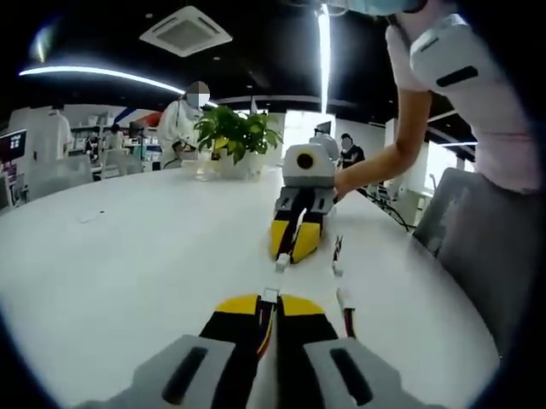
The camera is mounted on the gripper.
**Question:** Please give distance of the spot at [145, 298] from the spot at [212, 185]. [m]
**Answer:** 0.514 m

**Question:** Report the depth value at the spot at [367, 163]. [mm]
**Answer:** 337 mm

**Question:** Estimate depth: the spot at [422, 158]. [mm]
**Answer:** 3005 mm

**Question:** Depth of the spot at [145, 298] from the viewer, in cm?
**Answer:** 10.3 cm

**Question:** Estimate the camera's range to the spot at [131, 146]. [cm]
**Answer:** 323.2 cm

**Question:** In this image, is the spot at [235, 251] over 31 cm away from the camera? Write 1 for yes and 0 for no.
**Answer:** 0

